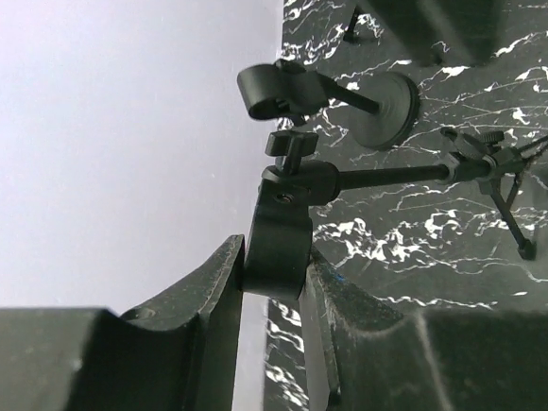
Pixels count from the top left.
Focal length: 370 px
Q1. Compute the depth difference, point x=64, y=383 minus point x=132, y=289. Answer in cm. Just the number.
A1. -51.8

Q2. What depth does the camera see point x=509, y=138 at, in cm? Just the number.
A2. 38.9

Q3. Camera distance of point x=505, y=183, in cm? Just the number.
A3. 38.1

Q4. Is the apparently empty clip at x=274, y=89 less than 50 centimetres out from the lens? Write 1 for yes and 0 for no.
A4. 1

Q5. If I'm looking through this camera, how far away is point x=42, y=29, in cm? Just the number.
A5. 49.5

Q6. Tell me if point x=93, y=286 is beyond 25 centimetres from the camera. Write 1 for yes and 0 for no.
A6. 1

